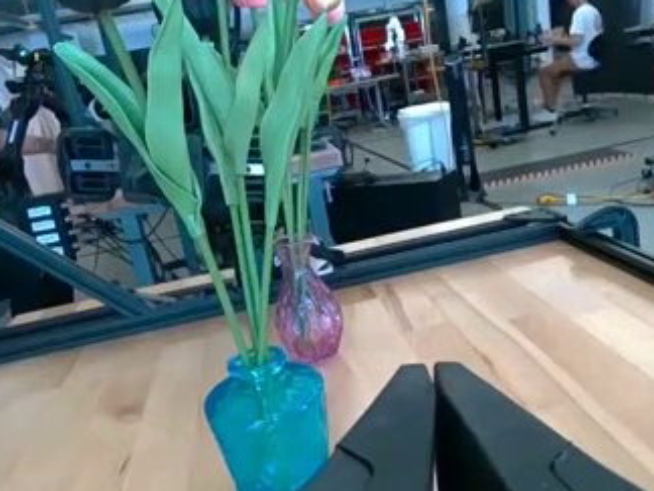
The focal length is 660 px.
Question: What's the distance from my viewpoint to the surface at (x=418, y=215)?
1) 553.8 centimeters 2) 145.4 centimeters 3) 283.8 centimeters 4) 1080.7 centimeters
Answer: 3

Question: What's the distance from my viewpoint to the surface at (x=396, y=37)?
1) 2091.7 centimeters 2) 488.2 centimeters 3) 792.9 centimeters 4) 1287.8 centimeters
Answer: 2

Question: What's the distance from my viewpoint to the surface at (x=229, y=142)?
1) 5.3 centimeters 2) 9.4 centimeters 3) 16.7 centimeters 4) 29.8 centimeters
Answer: 4

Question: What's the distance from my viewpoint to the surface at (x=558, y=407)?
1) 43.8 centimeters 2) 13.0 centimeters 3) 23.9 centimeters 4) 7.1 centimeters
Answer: 1

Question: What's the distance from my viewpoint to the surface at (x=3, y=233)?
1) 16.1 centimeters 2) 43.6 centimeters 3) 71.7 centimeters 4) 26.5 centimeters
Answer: 3

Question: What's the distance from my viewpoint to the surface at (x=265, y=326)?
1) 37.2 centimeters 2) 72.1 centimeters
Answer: 1

